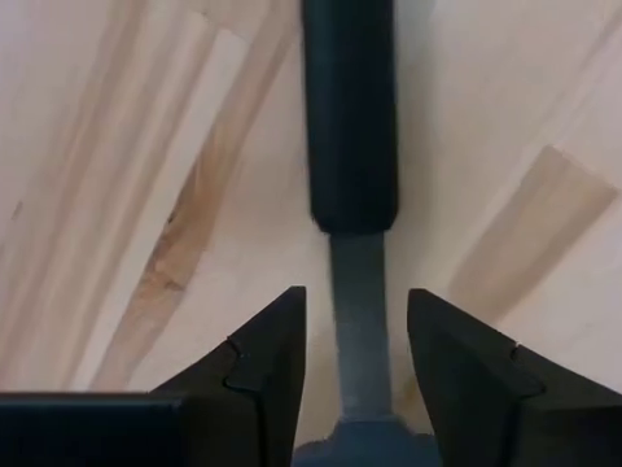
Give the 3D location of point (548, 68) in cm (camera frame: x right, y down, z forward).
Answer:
(7.3, -5.1, 12.7)

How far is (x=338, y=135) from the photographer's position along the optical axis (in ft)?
0.39

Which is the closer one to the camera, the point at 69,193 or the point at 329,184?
the point at 329,184

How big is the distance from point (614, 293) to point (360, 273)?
0.310ft

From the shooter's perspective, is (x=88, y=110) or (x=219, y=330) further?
(x=219, y=330)

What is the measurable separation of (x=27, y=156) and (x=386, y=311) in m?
0.13

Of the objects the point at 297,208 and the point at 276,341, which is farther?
the point at 297,208

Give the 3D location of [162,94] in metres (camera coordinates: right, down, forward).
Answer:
(-0.046, -0.044, 0.132)

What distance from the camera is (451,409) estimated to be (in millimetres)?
74

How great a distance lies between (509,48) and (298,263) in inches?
3.77

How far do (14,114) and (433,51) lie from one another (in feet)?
0.44

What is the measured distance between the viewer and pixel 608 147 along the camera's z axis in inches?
5.27

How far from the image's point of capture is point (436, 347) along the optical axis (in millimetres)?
80

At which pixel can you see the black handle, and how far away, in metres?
[350,117], 0.116 metres

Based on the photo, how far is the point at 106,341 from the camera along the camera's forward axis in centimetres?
16.1

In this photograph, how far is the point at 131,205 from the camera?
0.14m

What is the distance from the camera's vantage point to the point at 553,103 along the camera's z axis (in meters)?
0.13

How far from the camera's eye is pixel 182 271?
0.15 meters
